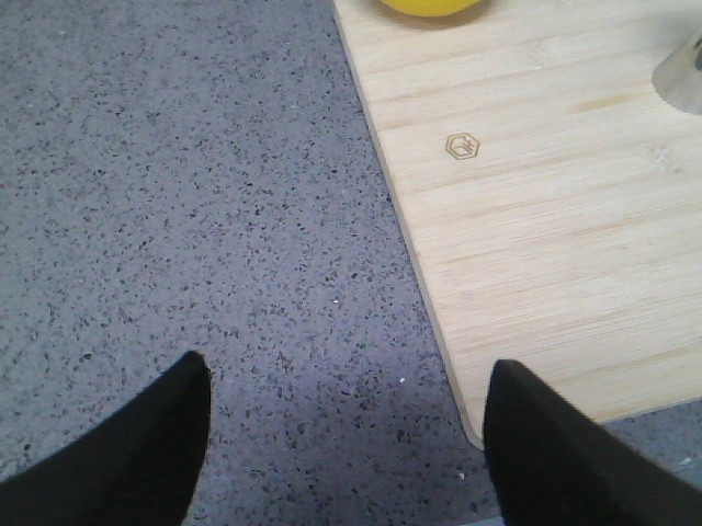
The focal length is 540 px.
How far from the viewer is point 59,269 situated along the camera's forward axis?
0.266m

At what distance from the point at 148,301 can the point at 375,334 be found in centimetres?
10.9

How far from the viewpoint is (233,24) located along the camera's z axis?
0.344 m

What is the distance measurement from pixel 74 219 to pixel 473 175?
0.203m

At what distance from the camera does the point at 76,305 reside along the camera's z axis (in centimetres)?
25.7

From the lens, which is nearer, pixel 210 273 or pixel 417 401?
pixel 417 401

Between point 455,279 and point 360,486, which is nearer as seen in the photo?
point 360,486

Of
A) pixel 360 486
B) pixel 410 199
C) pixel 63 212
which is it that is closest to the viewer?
pixel 360 486

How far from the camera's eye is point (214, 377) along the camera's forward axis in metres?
0.240

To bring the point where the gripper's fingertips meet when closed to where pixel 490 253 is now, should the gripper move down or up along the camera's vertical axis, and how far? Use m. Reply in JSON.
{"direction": "up", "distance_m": 0.027}

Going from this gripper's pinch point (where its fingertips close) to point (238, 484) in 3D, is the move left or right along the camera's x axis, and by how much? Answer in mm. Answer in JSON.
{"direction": "left", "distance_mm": 45}

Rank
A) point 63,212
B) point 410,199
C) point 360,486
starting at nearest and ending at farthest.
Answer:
point 360,486 < point 410,199 < point 63,212

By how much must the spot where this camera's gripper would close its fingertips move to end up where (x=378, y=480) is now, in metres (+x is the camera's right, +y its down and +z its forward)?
(0.011, 0.063, 0.103)

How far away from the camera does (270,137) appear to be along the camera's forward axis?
30.2 cm

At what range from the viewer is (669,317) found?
0.231m

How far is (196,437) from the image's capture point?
0.338ft

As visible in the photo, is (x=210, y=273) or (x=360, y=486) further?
(x=210, y=273)

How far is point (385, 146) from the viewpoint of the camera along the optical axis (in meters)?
0.275

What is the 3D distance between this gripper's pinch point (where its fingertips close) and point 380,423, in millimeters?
122

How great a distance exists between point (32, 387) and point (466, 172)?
221mm

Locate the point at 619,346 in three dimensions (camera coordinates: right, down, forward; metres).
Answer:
(0.110, 0.044, 0.225)

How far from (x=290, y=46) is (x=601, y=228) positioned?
0.208 m

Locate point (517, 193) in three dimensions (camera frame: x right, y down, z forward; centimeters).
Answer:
(8.0, -2.3, 26.1)

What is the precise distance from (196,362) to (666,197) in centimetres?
23.9

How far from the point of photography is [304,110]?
311 mm

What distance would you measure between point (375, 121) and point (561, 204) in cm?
10.1

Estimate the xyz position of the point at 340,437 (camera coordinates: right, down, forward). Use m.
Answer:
(-0.005, 0.082, 0.227)
